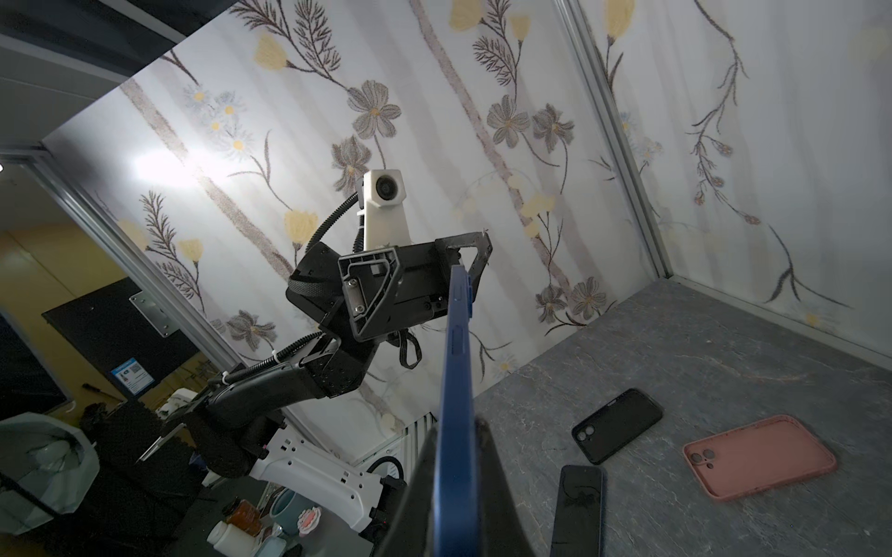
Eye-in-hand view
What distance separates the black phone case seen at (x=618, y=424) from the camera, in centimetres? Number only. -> 56.7
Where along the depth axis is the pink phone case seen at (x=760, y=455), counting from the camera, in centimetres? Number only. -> 42.9
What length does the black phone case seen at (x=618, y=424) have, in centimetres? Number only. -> 15.5
